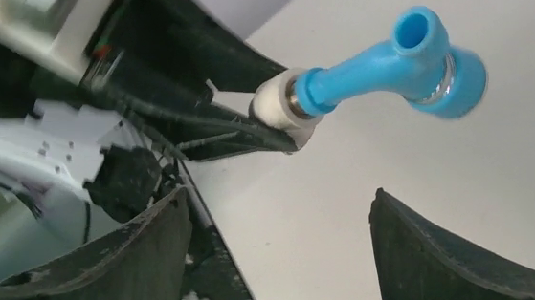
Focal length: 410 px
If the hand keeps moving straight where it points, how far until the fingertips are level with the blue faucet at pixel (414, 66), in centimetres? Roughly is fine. 5 centimetres
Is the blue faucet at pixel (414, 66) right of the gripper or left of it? Right
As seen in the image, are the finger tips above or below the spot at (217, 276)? Above
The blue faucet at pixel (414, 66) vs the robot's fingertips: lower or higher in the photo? Higher
